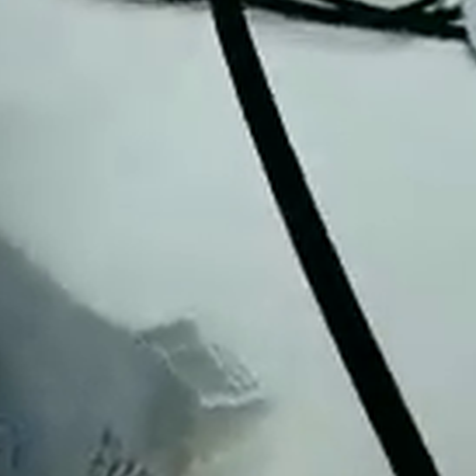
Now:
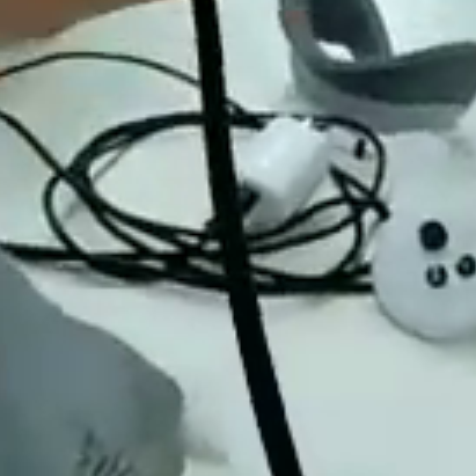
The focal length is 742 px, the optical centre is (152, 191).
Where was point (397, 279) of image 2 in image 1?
out of view
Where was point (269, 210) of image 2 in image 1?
out of view
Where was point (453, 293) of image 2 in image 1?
out of view
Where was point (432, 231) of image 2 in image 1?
out of view
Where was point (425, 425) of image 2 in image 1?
out of view
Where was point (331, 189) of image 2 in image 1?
out of view
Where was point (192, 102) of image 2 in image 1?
out of view
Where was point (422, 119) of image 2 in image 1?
out of view
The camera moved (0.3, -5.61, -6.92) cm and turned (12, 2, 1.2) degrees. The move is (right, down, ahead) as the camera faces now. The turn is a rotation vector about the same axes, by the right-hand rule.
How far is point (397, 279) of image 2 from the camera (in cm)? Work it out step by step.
Match in image 1: out of view, so can't triangulate
Depth by eye ~ 33.9 cm
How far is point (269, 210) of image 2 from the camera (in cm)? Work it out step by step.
Match in image 1: out of view, so can't triangulate
Depth by eye ~ 37.8 cm
